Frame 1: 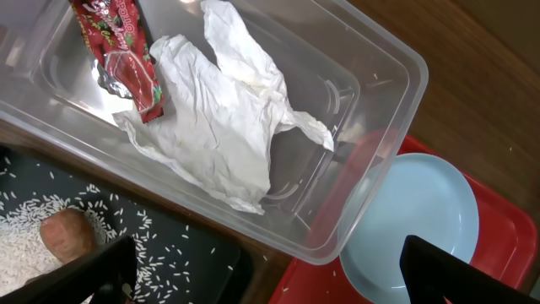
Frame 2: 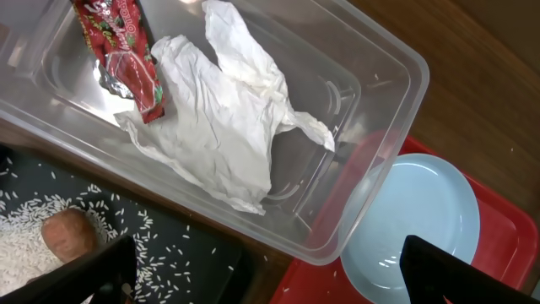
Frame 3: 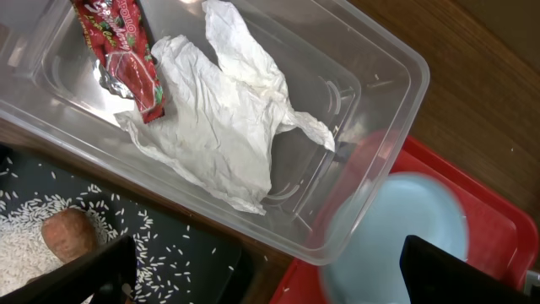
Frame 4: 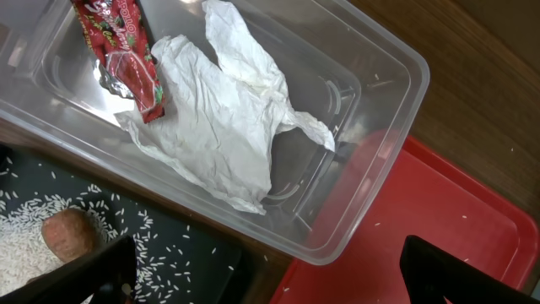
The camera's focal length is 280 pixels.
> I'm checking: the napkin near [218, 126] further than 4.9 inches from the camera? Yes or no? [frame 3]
Yes
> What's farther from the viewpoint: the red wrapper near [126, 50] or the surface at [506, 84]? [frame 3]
The surface at [506, 84]
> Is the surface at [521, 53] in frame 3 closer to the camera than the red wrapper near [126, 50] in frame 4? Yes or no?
No
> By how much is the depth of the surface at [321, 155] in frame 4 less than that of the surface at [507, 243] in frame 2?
2.3 inches
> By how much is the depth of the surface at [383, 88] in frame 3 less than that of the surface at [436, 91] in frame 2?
3.0 inches
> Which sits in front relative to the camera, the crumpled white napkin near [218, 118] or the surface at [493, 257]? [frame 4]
The crumpled white napkin near [218, 118]
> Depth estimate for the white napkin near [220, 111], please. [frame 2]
Roughly 10.7 inches
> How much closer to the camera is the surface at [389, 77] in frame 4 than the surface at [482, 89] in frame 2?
4.0 inches
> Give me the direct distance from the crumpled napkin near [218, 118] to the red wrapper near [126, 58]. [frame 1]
Roughly 3.9 inches
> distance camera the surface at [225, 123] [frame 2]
Roughly 10.7 inches
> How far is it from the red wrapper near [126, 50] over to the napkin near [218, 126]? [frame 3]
Roughly 4.3 inches
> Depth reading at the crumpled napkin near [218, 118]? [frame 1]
Roughly 10.7 inches
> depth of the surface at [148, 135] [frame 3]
Roughly 10.1 inches
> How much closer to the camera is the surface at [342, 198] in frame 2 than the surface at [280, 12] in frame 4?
1.5 inches
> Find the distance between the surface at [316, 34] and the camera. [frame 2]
Roughly 10.9 inches
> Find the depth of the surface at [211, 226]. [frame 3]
Roughly 11.6 inches
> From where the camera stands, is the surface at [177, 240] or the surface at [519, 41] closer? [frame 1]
The surface at [177, 240]
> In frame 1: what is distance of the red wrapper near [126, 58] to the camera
Roughly 9.9 inches
